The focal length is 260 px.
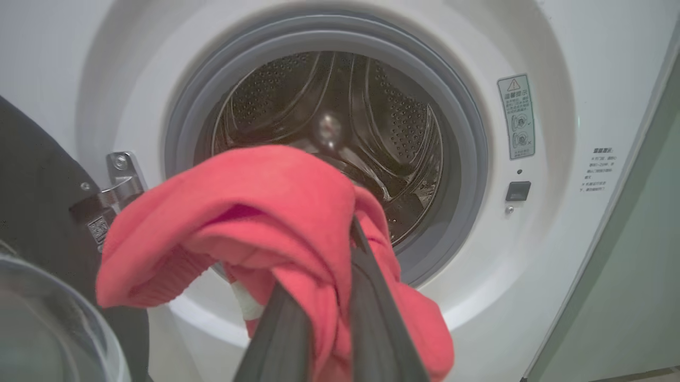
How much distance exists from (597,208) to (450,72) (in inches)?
8.49

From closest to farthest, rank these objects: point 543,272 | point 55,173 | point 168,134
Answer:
point 55,173, point 168,134, point 543,272

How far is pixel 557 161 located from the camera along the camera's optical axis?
24.5cm

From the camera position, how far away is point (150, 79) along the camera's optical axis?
0.706ft

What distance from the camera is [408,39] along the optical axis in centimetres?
20.2

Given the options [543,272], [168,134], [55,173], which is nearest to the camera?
[55,173]

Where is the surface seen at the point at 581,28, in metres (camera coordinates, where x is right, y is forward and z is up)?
(0.185, 0.189, 0.118)

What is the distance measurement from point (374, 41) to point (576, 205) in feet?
0.84

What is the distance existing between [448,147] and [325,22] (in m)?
0.16

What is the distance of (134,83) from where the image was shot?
0.709 feet

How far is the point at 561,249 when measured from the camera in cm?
28.3

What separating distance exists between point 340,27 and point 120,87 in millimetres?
191

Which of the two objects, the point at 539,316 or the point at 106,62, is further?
the point at 539,316

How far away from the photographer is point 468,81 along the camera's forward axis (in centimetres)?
22.1

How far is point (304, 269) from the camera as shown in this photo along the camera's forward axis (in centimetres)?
7.5

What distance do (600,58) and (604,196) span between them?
0.14 m

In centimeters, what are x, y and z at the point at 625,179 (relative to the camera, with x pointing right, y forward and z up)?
(29.4, 25.4, 0.4)

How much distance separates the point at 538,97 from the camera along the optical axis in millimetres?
224

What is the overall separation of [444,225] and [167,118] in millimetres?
301

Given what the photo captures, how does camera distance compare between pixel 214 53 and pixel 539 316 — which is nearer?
pixel 214 53

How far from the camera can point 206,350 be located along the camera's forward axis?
0.36 meters

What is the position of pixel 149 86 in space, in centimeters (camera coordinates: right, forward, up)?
(-16.1, 21.8, 8.2)
